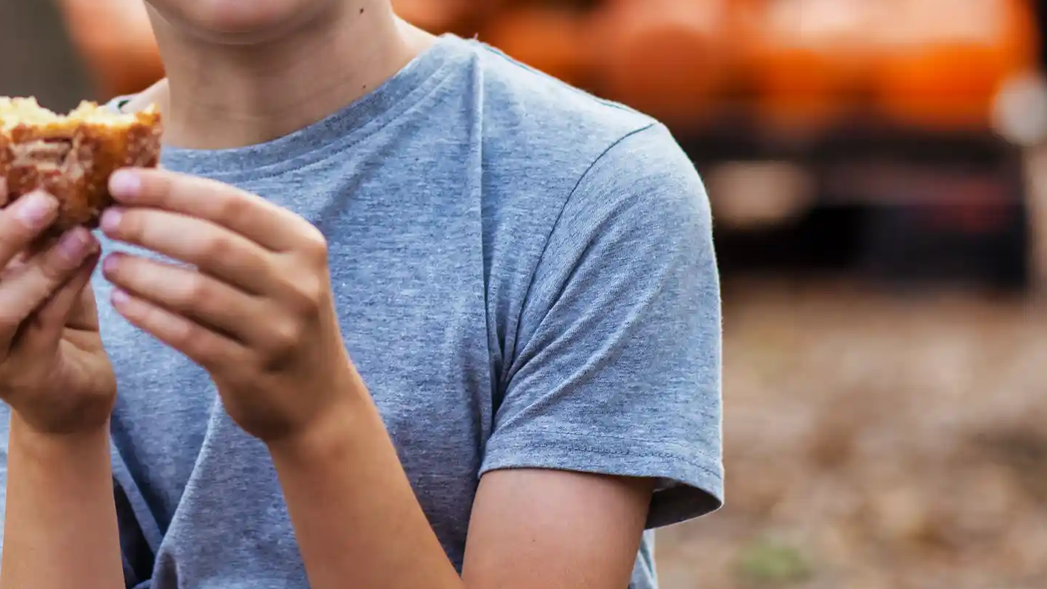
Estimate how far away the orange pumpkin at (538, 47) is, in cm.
558.2
